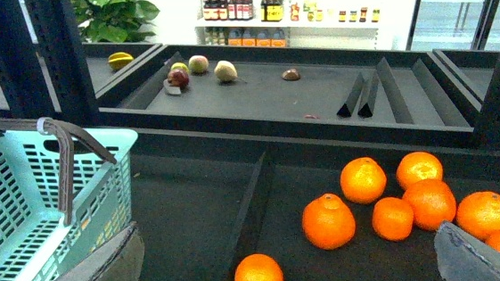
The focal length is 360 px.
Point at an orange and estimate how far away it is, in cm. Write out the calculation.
Location: (328, 220)
Edges: (312, 200), (343, 245)
Span in pixels = sqrt((343 - 312)^2 + (245 - 200)^2) = 55 px
Actual span ≈ 9.8 cm
Depth = focal length * actual span / span in pixels = 360 * 9.8 / 55 = 64.1 cm
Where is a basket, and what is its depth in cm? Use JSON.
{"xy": [20, 202], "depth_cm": 72.2}
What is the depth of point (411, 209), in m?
0.657
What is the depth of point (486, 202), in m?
0.621
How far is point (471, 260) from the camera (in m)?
0.084
